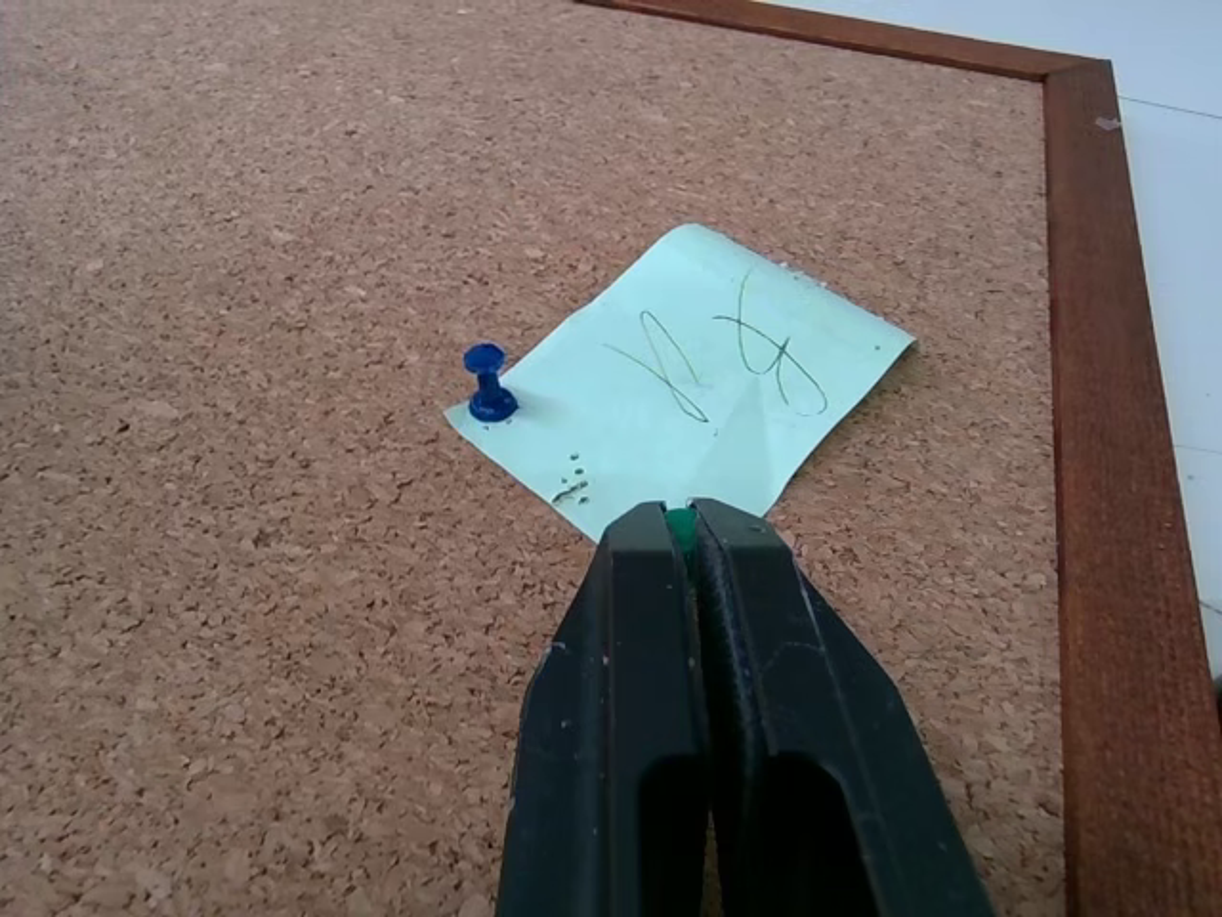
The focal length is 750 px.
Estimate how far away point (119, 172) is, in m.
0.168
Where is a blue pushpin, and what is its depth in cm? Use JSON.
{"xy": [491, 384], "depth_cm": 12.2}
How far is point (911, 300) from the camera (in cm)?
14.8
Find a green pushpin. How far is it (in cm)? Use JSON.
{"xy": [678, 518], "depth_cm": 9.6}
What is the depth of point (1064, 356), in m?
0.136
